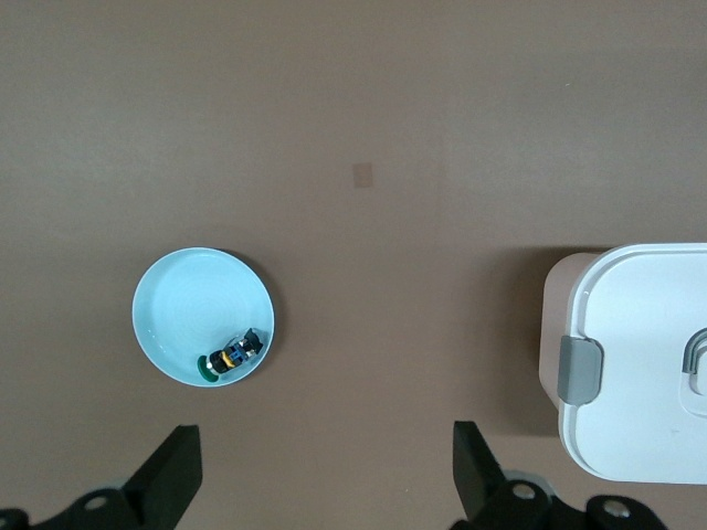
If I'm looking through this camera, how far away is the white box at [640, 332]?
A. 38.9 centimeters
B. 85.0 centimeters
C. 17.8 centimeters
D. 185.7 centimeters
A.
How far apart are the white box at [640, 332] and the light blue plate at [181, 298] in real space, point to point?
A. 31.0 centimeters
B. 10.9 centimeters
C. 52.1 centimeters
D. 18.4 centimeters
C.
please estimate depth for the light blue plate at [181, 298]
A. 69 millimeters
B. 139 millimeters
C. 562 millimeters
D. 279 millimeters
C.
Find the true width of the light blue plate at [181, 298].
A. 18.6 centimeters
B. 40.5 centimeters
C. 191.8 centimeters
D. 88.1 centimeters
A.
